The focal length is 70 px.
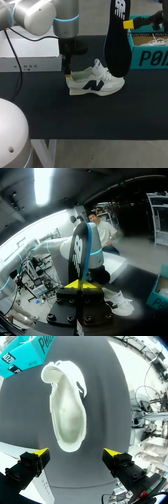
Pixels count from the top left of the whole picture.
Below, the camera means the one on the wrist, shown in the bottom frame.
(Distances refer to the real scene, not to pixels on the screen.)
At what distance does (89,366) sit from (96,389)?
0.118 m

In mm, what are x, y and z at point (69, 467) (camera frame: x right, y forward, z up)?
(-52, 243, -186)

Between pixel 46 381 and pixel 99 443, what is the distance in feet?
0.825

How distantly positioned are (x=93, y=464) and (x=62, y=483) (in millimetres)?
181

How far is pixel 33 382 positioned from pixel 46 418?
16.9cm

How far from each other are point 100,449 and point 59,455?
0.155 meters

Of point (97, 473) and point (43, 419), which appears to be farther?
point (97, 473)

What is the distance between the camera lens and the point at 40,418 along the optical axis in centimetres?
23.0

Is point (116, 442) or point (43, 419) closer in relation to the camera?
point (43, 419)

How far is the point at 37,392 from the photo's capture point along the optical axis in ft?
0.746

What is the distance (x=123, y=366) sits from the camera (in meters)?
1.195

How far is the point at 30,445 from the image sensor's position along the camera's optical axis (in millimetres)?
221

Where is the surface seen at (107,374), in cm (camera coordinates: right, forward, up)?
(10.8, 27.0, 19.6)

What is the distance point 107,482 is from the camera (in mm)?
271

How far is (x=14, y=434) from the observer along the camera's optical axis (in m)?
0.208

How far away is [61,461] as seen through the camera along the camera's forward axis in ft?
0.783

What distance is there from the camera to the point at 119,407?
274 mm

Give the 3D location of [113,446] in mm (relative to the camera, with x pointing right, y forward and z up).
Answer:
(120, 270, -107)

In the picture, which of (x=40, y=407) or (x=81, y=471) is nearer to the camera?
(x=40, y=407)

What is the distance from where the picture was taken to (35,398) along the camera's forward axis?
226 mm

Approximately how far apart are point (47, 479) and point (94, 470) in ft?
0.722
